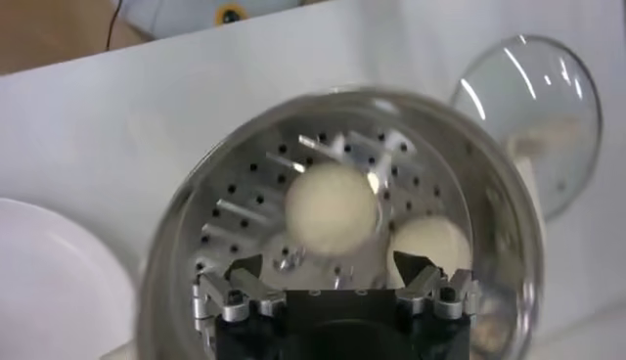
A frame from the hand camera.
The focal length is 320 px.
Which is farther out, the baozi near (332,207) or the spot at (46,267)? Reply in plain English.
Between the baozi near (332,207) and the spot at (46,267), the one lying at greater depth is the spot at (46,267).
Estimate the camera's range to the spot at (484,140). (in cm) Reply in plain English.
The spot at (484,140) is at a depth of 23.1 cm.
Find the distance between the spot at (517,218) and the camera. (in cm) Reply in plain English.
The range from the camera to the spot at (517,218) is 25.4 cm.
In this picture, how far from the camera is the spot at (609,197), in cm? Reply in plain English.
From where the picture was taken, the spot at (609,197) is about 55.0 cm away.
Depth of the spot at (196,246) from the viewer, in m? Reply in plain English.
The spot at (196,246) sits 0.256 m from the camera.
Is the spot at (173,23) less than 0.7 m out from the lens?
no
